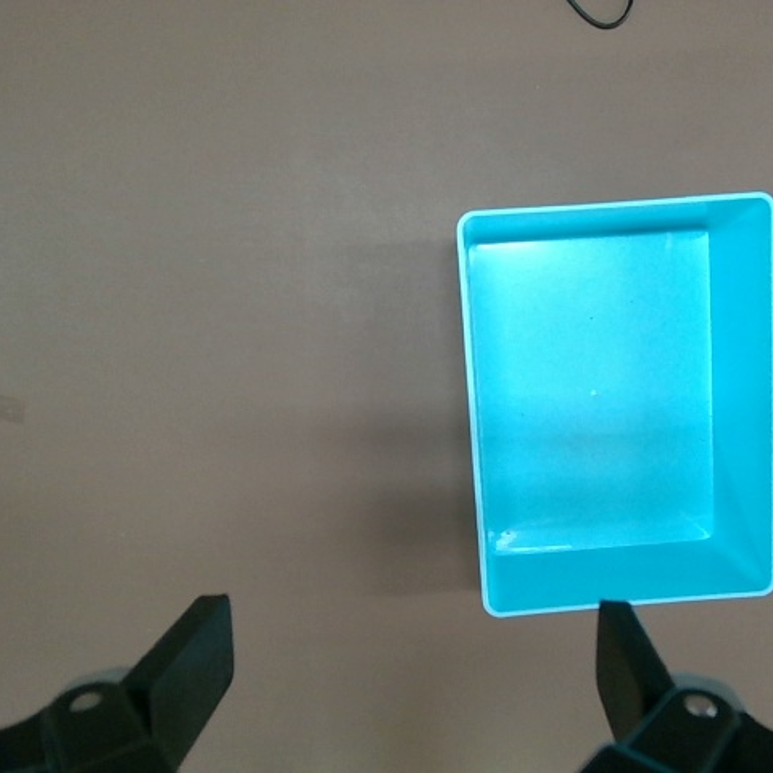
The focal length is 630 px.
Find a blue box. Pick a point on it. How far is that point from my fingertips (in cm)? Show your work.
Where the fingertips would meet: pixel (420, 615), depth ≈ 16.4 cm
Blue box: pixel (620, 321), depth ≈ 57.3 cm
Ahead = object depth - fingertip depth = 57.3 - 16.4 = 40.9 cm
Right of the fingertips ≈ 15.7 cm
Down from the fingertips ≈ -12.2 cm
Distance = sqrt(ahead^2 + right^2 + down^2) = sqrt(40.9^2 + 15.7^2 + (-12.2)^2) = 45.5 cm
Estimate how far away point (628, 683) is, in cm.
11.9
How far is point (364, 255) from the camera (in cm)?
56.3
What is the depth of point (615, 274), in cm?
56.7
